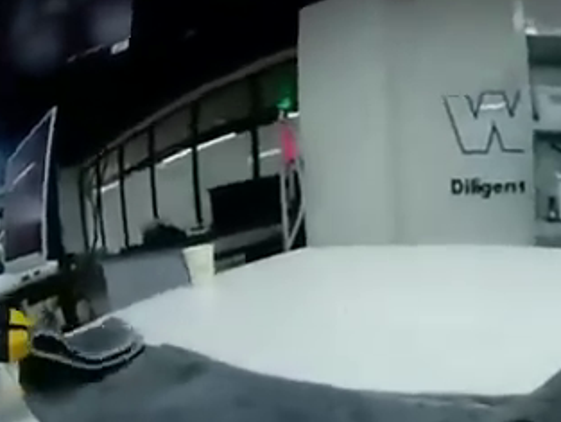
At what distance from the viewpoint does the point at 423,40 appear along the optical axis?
2.543 meters

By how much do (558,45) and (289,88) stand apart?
2571 mm

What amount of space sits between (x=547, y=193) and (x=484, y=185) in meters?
0.500

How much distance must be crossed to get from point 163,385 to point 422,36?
2.890m

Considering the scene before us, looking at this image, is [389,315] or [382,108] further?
[382,108]

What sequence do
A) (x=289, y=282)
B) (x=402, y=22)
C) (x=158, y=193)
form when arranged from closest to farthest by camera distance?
(x=289, y=282)
(x=402, y=22)
(x=158, y=193)

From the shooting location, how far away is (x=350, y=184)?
2.744m

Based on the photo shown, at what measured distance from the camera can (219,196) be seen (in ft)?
13.403

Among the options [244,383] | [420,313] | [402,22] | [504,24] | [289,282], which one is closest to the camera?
[244,383]

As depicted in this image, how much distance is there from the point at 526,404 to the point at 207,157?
4.554 meters

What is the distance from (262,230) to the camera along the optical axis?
2.836m

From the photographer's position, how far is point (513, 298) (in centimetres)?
41.9

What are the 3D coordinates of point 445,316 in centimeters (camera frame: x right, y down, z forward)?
(19.0, 12.1, 39.7)

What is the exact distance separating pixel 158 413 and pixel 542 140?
259.3 centimetres

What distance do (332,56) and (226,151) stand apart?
1.860 m

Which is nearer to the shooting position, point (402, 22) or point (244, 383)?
point (244, 383)

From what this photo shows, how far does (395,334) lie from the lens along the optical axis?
1.211 feet

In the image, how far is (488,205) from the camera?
7.590 ft

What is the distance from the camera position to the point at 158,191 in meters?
5.099

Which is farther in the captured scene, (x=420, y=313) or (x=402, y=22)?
(x=402, y=22)

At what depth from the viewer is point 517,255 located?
700 millimetres

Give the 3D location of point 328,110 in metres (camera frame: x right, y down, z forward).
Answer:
(0.319, -0.763, 2.815)

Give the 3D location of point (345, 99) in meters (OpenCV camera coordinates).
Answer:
(0.423, -0.837, 2.746)
